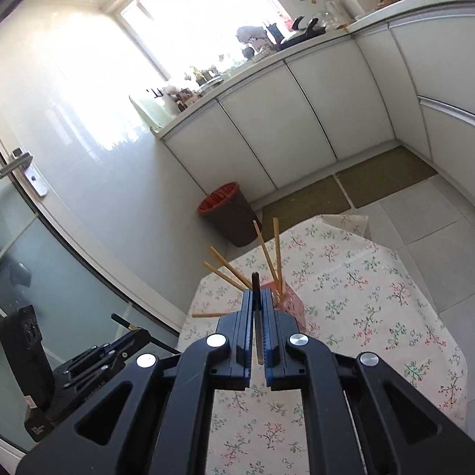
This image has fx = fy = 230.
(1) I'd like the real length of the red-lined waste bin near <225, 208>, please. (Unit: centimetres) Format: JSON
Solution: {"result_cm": 36.1}
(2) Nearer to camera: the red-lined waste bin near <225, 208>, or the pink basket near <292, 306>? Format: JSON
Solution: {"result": "pink basket"}
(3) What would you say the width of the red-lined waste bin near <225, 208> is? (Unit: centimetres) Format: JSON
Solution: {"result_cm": 22.1}
